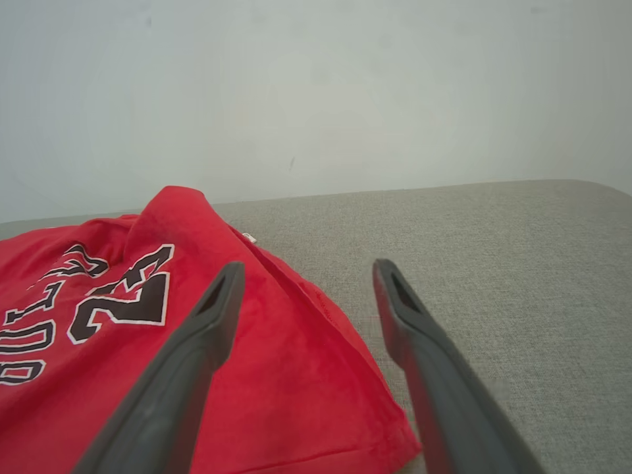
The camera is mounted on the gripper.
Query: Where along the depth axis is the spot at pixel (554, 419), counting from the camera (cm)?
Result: 15.3 cm
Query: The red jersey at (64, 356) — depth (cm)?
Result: 20.2 cm
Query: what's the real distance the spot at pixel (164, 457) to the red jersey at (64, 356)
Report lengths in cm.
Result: 20.3 cm
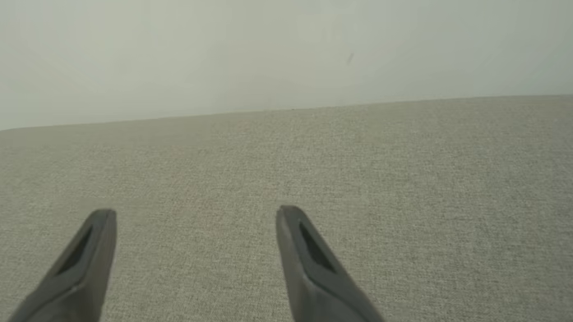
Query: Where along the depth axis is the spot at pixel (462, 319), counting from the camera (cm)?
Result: 18.6 cm
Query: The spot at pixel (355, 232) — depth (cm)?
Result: 23.4 cm
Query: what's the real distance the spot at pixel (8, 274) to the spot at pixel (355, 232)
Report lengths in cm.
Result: 22.0 cm
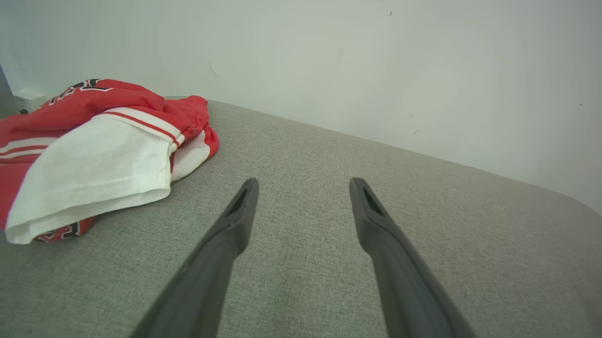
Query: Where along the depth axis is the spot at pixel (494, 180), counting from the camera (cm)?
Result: 43.2 cm
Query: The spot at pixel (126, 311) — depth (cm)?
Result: 14.4 cm
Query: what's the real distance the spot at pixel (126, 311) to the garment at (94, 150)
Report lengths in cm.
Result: 11.9 cm
